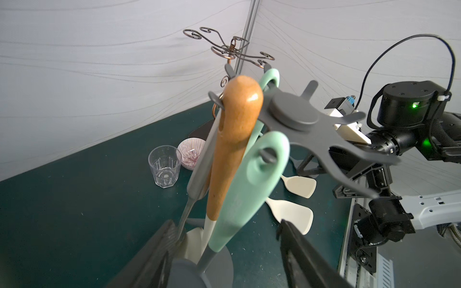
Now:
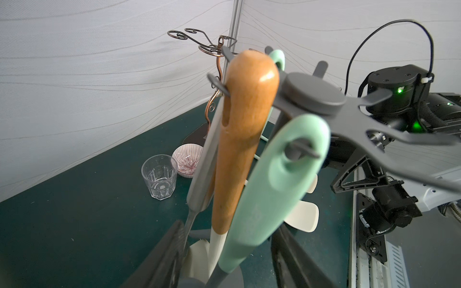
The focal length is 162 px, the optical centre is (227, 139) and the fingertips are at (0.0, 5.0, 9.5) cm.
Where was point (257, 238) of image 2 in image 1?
[238, 220]
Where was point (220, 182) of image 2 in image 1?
[214, 175]
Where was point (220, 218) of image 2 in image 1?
[213, 205]
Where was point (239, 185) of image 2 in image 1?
[230, 178]
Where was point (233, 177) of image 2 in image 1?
[225, 172]
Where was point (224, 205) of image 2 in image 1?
[216, 194]
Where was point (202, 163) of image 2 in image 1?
[202, 158]
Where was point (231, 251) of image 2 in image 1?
[219, 231]
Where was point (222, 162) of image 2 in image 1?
[217, 159]
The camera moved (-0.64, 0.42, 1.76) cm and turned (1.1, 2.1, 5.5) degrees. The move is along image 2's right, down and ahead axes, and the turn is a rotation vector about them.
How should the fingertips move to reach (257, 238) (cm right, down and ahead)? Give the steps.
Same point in image 1: (238, 220)
Lens distortion: small
Without the rotation = (238, 220) rotated by (-1.1, -2.1, -5.5) degrees = (240, 223)
Disparity in x = 240 - 257 = -17 px
Pixels from centre = 240 - 227 = 13 px
Depth = (focal length * move right - pixels from centre * move ahead) / disparity = (162 * (-0.64) - 13 * 1.76) / (-17) = (-103.68 - 22.88) / (-17) = -126.56 / (-17) = 7.4 cm
Right of the camera: about 1.4 cm
Down from the camera: about 4.3 cm
Offset = (right, down, depth) - fingertips = (1.4, 4.3, 7.4) - (0.0, 5.0, 9.5) = (1.4, -0.7, -2.1) cm
Is that point where the fingertips would close? maybe
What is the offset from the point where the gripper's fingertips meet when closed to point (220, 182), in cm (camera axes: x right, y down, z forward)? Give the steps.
Same point in image 1: (214, 175)
Lens distortion: small
Without the rotation = (214, 175) rotated by (-1.1, -2.1, -5.5) degrees = (212, 180)
Disparity in x = 212 - 220 = -8 px, too small to triangulate
Depth: about 8.9 cm
Right of the camera: about -0.4 cm
Down from the camera: about 2.2 cm
Offset = (right, down, depth) - fingertips = (-0.4, 2.2, 8.9) - (0.0, 5.0, 9.5) = (-0.4, -2.8, -0.6) cm
Is that point where the fingertips would close? no
